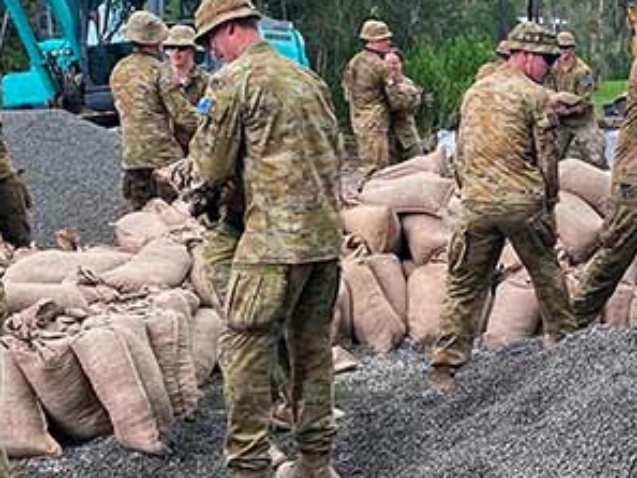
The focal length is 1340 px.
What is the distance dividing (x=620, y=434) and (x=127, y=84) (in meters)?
4.74

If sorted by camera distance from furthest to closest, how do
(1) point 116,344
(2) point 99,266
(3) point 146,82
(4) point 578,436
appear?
1. (3) point 146,82
2. (2) point 99,266
3. (1) point 116,344
4. (4) point 578,436

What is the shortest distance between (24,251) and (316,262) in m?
2.87

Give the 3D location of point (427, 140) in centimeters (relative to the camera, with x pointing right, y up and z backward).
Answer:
(129, 117, -1585)

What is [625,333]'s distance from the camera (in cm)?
568

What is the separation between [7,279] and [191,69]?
2.33 m

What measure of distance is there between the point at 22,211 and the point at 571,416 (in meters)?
3.75

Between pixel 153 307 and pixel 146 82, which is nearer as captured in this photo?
pixel 153 307

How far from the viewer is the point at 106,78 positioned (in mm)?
13658

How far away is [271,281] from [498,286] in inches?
99.7

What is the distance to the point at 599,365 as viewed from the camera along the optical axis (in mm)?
5292

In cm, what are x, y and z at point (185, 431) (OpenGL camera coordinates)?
(-56, -82, -579)

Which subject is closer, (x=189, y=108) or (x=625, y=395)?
(x=625, y=395)

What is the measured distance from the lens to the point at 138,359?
5644mm

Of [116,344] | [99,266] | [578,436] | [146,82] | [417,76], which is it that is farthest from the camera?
[417,76]

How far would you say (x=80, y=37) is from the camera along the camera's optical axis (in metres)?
13.4

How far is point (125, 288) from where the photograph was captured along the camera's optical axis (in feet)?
21.0

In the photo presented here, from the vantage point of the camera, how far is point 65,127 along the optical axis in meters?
12.4

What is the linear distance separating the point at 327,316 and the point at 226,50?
3.40 ft

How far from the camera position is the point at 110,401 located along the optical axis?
5.52 m

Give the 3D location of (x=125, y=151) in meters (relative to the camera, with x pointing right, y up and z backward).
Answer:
(-1.16, 0.54, -8.44)

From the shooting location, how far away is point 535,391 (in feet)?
17.6
